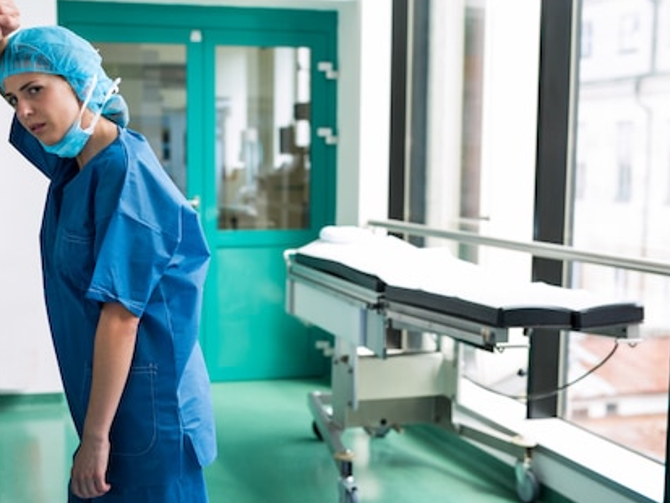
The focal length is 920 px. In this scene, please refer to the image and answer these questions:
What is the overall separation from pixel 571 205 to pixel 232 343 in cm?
231

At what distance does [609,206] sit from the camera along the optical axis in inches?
327

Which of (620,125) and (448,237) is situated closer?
(448,237)

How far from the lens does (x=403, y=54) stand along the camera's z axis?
15.7 feet

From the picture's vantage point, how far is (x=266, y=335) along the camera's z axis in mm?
5277

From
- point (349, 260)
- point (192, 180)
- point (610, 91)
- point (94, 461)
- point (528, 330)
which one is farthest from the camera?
point (610, 91)

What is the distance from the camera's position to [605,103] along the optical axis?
694cm

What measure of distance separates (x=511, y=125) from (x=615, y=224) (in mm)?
4402

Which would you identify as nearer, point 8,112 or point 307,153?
point 8,112

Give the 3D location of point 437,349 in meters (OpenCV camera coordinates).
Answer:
(0.43, 0.41, 3.90)

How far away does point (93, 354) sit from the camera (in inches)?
66.5

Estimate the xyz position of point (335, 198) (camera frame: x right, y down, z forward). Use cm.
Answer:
(0, -30, 526)

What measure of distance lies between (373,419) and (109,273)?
222 centimetres

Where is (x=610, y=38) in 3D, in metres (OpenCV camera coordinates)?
(1.94, -1.51, 6.71)

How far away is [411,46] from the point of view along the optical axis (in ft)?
15.7

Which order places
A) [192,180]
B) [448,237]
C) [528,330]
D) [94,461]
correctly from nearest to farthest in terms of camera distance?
[94,461] < [528,330] < [448,237] < [192,180]

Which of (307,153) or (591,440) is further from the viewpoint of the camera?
(307,153)

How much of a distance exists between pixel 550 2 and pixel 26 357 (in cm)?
291

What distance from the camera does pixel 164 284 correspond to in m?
1.72

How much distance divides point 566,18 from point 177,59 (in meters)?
2.23

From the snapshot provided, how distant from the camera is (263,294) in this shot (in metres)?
5.24

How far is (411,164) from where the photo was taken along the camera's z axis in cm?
482

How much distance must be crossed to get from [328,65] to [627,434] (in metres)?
7.02
